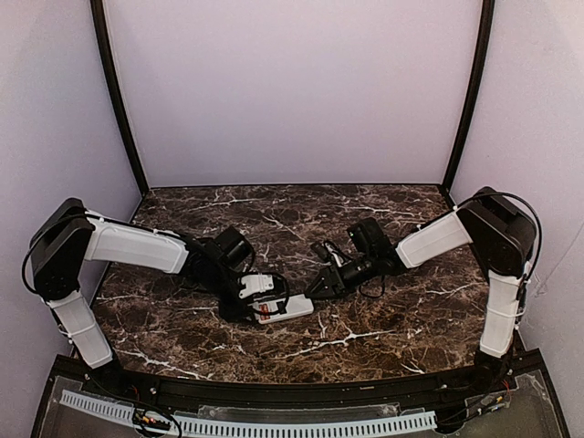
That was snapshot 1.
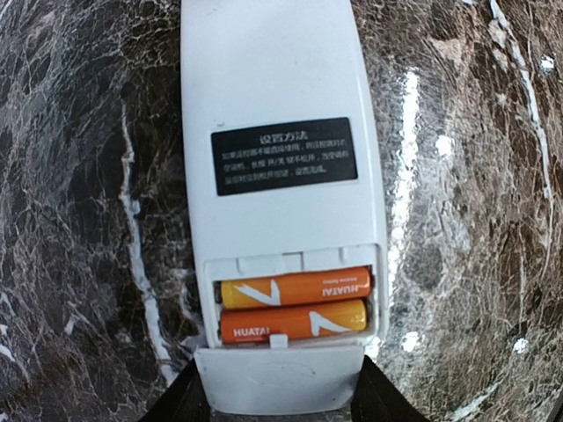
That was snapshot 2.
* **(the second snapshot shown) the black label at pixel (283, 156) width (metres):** 0.017
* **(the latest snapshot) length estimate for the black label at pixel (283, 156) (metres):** 0.036
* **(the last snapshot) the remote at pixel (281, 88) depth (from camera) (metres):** 0.075
